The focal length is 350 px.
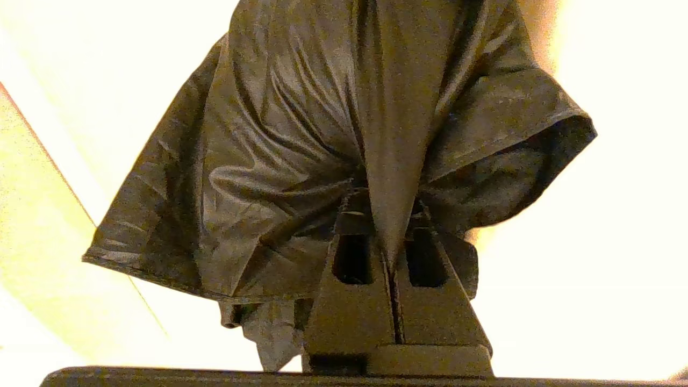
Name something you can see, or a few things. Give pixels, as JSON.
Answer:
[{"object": "fabric", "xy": [300, 134]}]

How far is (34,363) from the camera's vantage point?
0.738 metres
